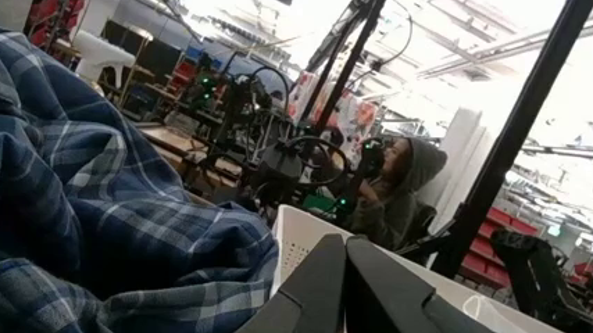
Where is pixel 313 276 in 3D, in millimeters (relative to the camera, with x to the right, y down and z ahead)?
(3, 20, 79)

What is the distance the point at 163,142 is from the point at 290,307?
6.740 feet

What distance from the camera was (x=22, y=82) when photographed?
8.38 inches

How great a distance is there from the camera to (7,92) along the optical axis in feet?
0.647

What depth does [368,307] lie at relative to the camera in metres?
0.077

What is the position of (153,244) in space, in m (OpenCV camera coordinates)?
(-0.053, 0.029, 0.166)

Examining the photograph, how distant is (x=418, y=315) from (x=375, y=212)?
218.0cm

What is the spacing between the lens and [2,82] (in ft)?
0.654

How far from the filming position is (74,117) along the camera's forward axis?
0.738 feet

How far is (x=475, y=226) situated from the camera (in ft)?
2.640

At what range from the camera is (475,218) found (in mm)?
804

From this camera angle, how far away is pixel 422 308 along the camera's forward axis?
0.067 meters

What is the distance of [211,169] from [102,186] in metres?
1.802

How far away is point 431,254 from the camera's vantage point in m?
0.815

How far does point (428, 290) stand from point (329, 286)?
0.016 m

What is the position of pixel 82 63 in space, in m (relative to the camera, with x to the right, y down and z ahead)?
(-0.321, -0.155, 0.683)
